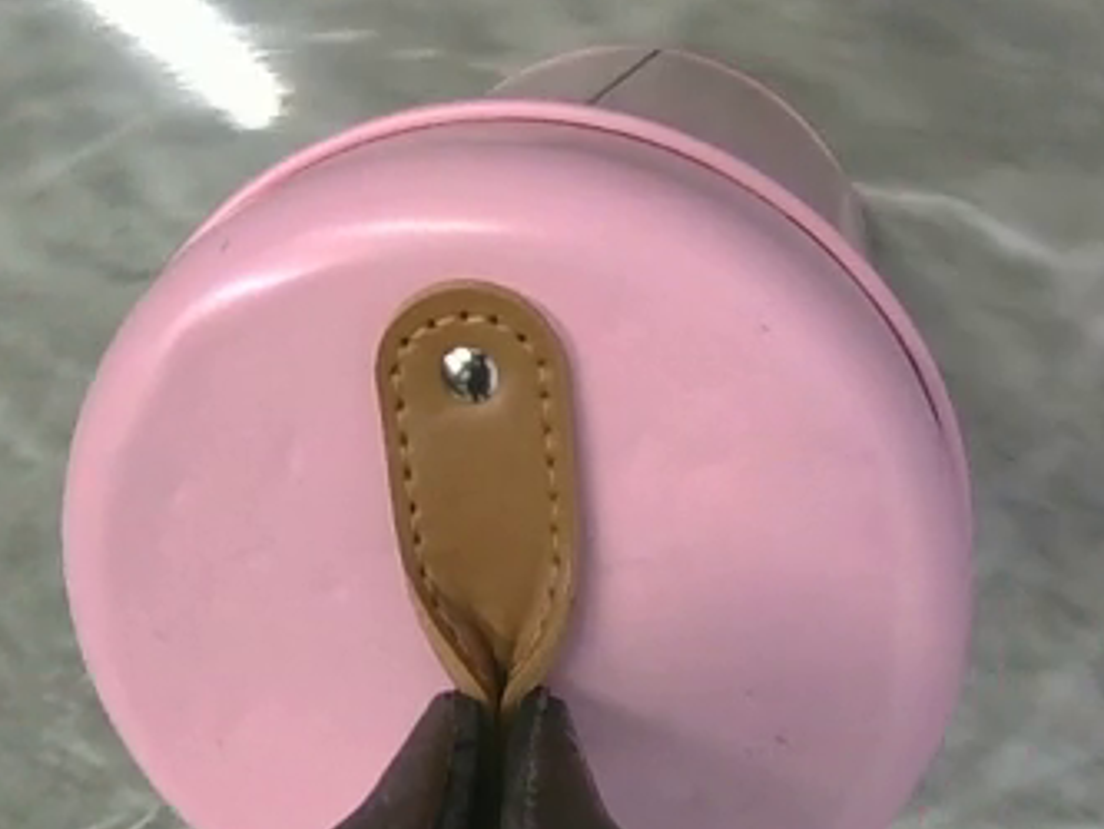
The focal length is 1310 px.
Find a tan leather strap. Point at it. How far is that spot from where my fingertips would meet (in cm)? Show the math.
Where the fingertips would meet: pixel (498, 722), depth ≈ 14.9 cm
Tan leather strap: pixel (472, 366), depth ≈ 12.7 cm
Ahead = object depth − fingertip depth = 12.7 − 14.9 = -2.2 cm
Right of the fingertips ≈ -0.2 cm
Down from the fingertips ≈ -3.7 cm
Total distance = √(ahead² + right² + down²) = √((-2.2)² + (-0.2)² + (-3.7)²) = 4.3 cm
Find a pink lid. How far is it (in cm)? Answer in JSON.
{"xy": [760, 668], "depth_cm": 14.2}
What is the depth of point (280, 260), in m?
0.127
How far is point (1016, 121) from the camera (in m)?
0.262
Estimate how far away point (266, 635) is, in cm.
14.7
